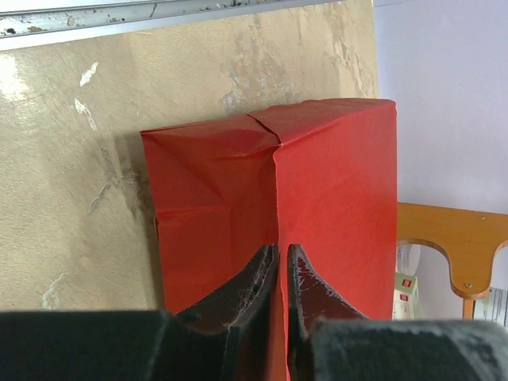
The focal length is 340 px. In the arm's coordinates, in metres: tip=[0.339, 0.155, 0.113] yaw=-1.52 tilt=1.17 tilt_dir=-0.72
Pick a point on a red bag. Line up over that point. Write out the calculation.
Red bag: pixel (275, 175)
Going straight down, the gripper lands at: (177, 230)
Offset right in the picture: about 0.008 m
Offset up in the picture: about 0.031 m
Picture right, in the arm's axes = (cos(yaw), sin(yaw)) = (cos(-1.52), sin(-1.52)) = (0.051, -0.999)
Picture up, in the arm's axes = (-sin(yaw), cos(yaw)) = (0.999, 0.051)
Move = offset right * picture right + offset up * picture up = 0.008 * (0.051, -0.999) + 0.031 * (0.999, 0.051) = (0.031, -0.006) m
New position = tip + move = (0.339, 0.155) + (0.031, -0.006) = (0.370, 0.149) m
Distance to move = sqrt(0.031^2 + (-0.006)^2) = 0.032 m
Lined up before the move (within 0.02 m)? 0.032 >= 0.02, so no
